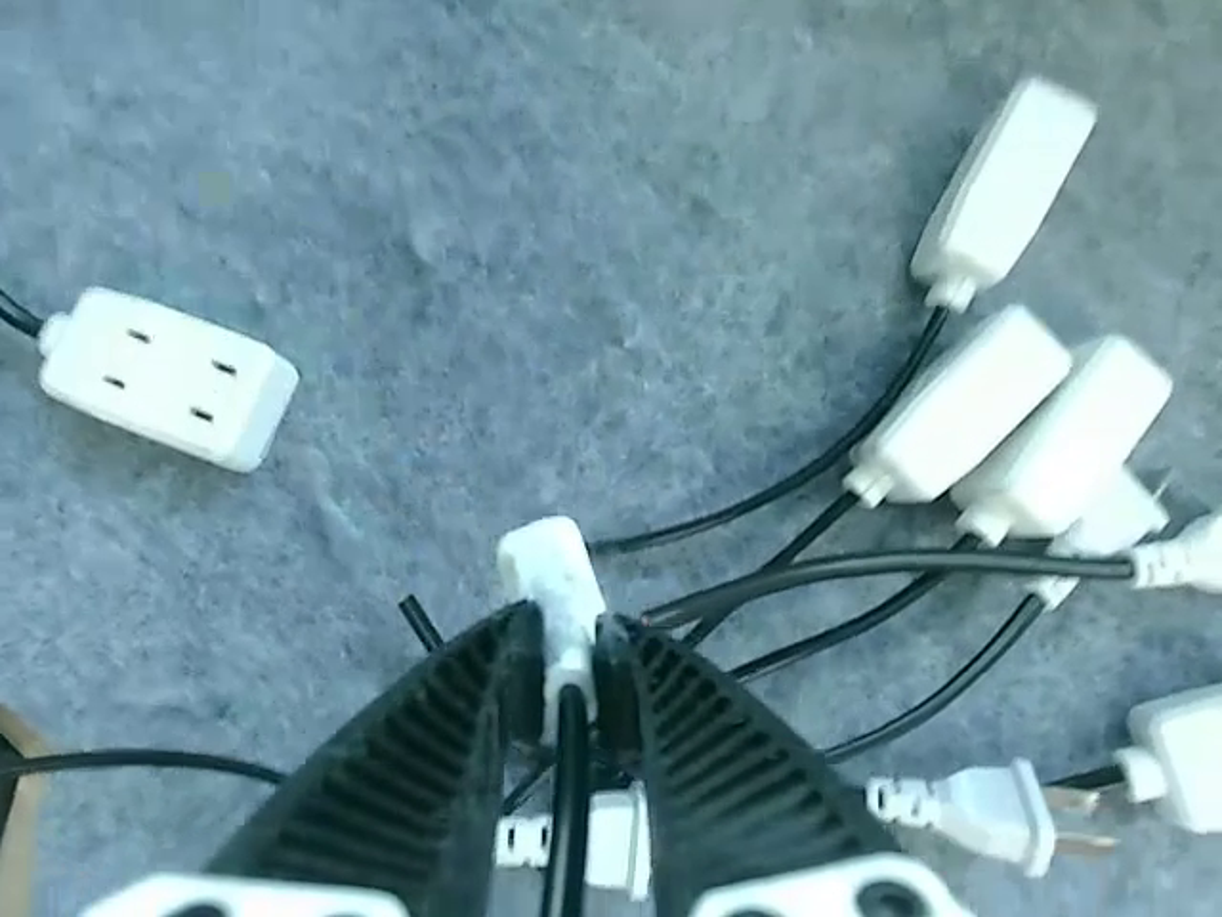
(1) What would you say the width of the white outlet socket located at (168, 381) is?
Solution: About 1.2 in
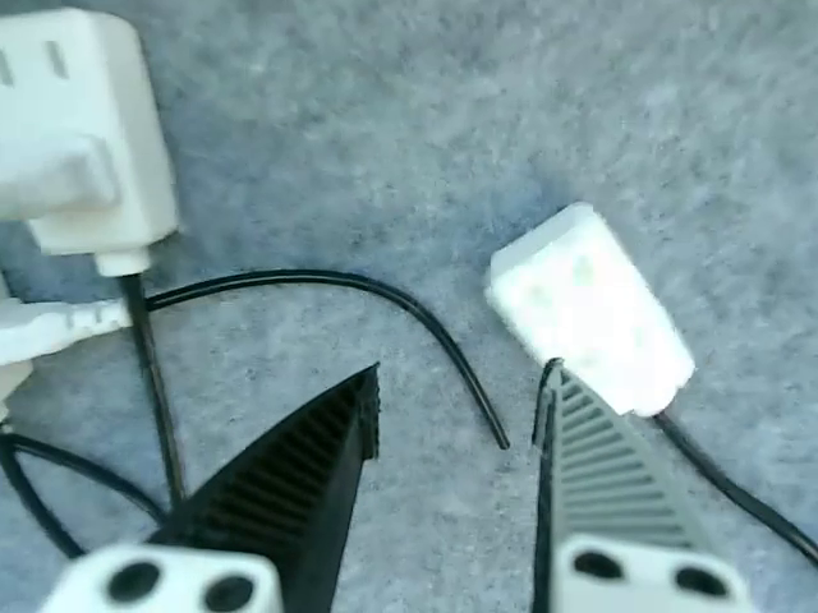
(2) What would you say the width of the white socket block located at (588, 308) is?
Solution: About 1.2 in
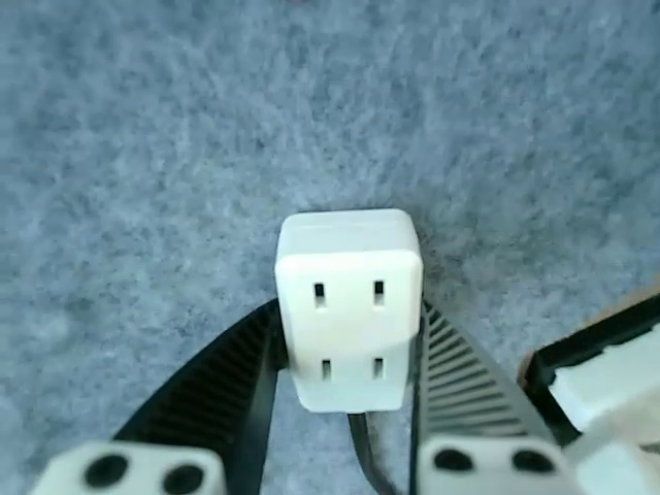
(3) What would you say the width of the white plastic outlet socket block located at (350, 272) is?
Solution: About 1.2 in
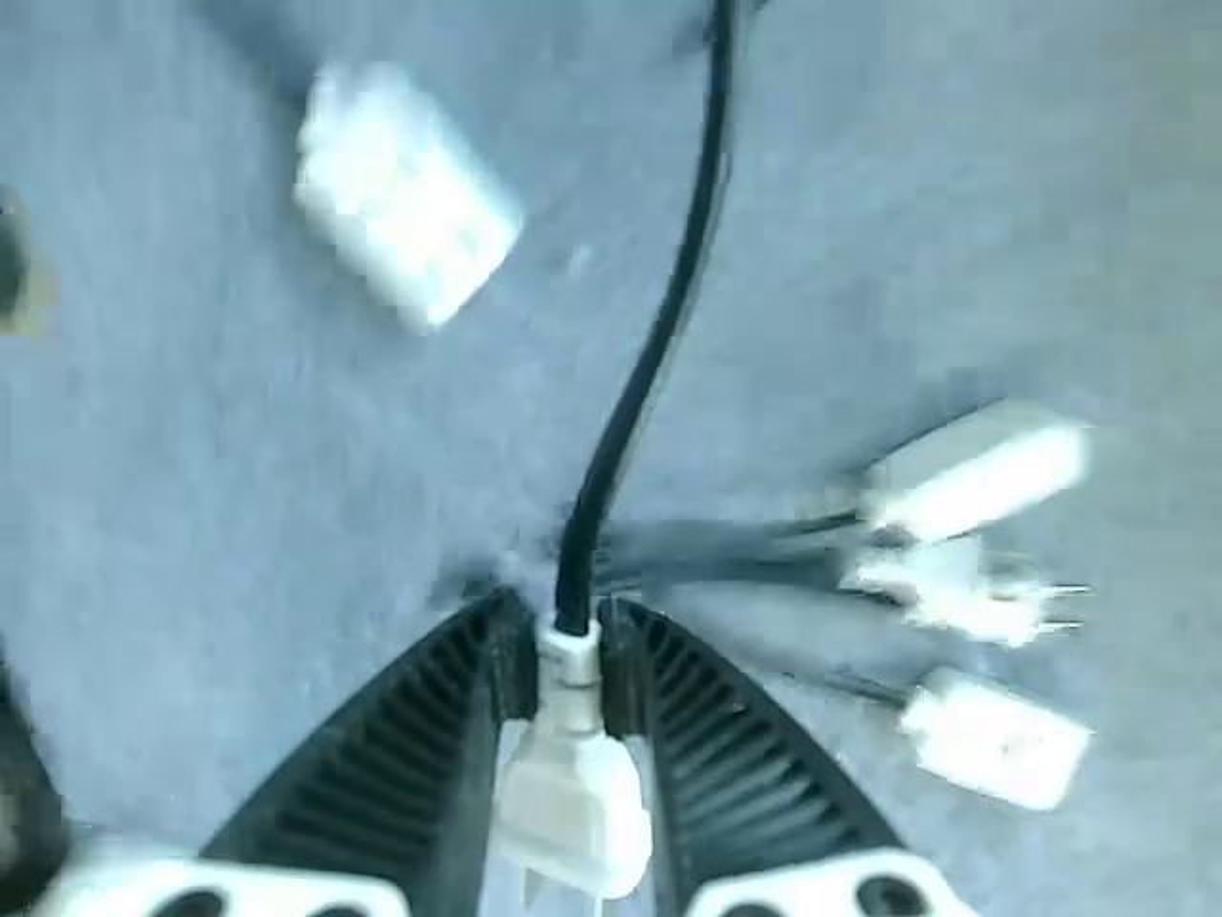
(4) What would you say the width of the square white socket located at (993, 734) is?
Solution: About 1.3 in
